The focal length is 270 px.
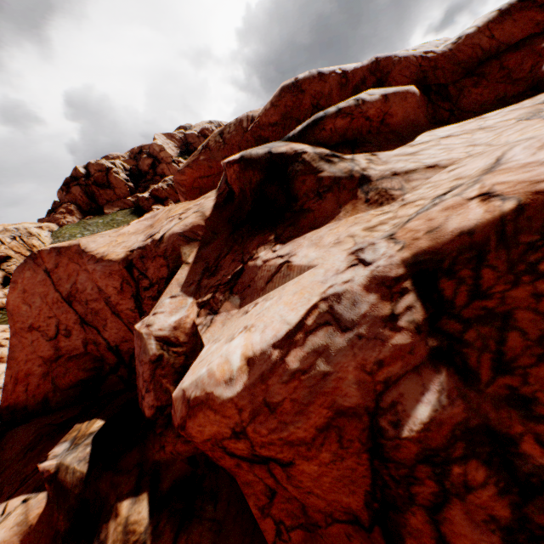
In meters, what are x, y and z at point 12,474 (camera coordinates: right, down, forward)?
(-13.22, 10.32, 13.84)

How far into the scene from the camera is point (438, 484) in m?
4.69

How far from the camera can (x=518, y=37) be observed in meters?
14.1

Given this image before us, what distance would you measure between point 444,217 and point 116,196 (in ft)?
233

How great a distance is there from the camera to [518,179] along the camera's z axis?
18.5 ft

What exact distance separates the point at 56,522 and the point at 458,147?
72.3 ft

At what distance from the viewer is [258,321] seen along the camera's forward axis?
7410mm

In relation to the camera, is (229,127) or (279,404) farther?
(229,127)

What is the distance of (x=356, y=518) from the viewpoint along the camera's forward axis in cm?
582

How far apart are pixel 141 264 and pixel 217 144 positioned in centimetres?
1224

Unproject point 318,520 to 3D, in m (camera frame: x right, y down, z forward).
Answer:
(1.09, 5.83, 6.38)

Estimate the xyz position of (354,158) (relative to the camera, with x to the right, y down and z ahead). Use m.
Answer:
(3.66, -5.06, 12.14)

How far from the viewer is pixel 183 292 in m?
12.4

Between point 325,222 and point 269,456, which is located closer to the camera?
point 269,456

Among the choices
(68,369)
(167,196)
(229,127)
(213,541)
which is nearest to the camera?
(213,541)

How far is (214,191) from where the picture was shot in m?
19.2

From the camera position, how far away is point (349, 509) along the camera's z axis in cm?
591

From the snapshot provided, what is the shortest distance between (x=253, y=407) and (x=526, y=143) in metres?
9.28

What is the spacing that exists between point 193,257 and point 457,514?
13.0 meters

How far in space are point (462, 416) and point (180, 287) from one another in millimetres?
11146

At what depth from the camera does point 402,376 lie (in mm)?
5402

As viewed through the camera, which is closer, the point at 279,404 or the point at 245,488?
the point at 279,404

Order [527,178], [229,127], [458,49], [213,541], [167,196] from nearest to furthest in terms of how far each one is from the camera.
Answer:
[527,178]
[213,541]
[458,49]
[229,127]
[167,196]
